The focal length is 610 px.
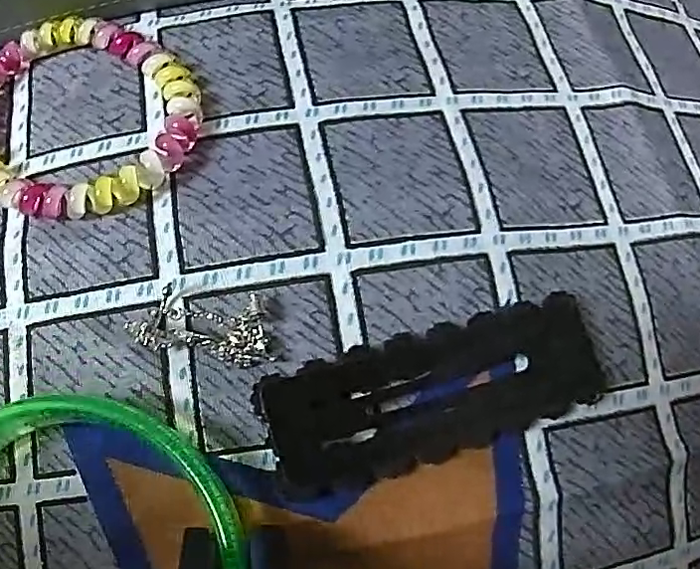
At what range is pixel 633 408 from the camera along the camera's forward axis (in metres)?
0.14

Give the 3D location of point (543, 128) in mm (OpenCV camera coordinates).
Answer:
(55, -45, 164)

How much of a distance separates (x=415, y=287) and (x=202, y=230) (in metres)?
0.05

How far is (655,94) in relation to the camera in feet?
0.58

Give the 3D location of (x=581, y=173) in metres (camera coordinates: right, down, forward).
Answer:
(0.065, -0.032, 0.160)

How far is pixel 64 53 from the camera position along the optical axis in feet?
0.52

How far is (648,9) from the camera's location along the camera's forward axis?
0.19 metres

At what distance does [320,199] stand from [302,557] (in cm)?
8.3

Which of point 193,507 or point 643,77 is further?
point 643,77

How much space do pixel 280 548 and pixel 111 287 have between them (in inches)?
2.85

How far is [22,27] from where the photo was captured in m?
0.15

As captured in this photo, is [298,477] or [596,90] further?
[596,90]

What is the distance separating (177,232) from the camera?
0.14m

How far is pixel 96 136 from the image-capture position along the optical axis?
149mm

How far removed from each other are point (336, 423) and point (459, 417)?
2.7 cm

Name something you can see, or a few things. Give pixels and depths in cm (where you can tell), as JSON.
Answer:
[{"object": "black hair clip", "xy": [433, 401], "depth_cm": 12.9}, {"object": "pink-and-yellow bead bracelet", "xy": [92, 198]}]

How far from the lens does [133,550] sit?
4.50 inches

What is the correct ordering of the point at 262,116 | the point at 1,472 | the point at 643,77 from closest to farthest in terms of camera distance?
the point at 1,472, the point at 262,116, the point at 643,77
